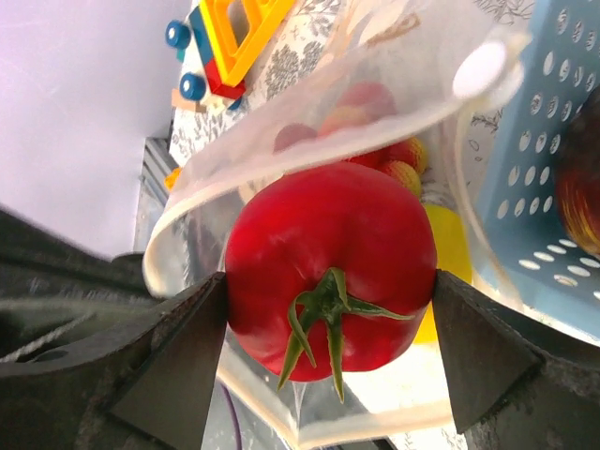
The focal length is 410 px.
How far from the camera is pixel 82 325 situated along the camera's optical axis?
0.504ft

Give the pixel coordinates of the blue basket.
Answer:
[541,187]

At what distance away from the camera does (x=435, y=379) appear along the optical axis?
28.8cm

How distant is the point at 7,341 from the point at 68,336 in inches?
1.01

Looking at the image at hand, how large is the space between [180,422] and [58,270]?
8.0 cm

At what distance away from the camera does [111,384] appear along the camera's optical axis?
72mm

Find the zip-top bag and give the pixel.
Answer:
(307,131)

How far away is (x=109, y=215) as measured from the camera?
74.3cm

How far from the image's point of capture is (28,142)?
23.64 inches

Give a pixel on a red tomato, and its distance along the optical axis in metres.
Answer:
(325, 258), 0.124 metres

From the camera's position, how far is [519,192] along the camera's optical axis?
164 millimetres

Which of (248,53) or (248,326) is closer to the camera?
(248,326)

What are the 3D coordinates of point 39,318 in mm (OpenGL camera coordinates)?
(-94, -34, -153)

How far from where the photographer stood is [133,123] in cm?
66.5

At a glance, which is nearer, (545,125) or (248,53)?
(545,125)

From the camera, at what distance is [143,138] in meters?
0.692

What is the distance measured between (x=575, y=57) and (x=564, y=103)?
18 millimetres

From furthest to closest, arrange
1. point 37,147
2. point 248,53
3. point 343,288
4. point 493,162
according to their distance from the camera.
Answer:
point 37,147
point 248,53
point 493,162
point 343,288

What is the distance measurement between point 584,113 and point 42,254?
0.694 feet

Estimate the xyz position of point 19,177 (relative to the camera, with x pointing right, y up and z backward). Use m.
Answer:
(-0.408, 0.069, -0.622)
